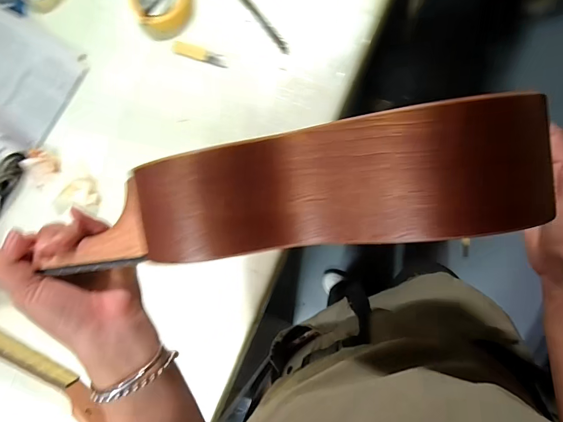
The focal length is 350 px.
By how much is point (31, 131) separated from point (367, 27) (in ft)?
1.907

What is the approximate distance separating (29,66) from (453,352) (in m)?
0.786

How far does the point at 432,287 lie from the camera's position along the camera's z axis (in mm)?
563

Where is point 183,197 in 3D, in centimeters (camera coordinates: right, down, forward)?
(-5.7, -0.8, 20.5)

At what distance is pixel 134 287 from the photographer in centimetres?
27.8

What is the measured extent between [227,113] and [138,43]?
7.95 inches

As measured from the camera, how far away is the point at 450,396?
190mm

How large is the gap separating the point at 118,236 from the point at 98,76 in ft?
1.512

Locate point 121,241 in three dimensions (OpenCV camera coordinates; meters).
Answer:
(-0.113, 0.022, 0.250)

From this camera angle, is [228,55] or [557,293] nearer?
[557,293]

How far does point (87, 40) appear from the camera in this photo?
605 millimetres

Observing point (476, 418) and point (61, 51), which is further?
point (61, 51)

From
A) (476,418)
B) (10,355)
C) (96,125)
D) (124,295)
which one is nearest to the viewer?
(476,418)

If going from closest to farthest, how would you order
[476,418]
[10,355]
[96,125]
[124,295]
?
[476,418] < [124,295] < [10,355] < [96,125]

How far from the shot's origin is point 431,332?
392 mm

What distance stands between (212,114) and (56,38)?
0.323 meters

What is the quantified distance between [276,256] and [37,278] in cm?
30.5

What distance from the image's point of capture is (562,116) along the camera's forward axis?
1.167m

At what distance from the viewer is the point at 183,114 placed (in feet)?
1.830

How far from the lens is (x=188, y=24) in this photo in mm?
564

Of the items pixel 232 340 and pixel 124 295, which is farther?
pixel 232 340

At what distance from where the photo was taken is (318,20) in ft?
1.747

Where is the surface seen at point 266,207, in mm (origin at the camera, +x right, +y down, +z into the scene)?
(-9, -2, 201)
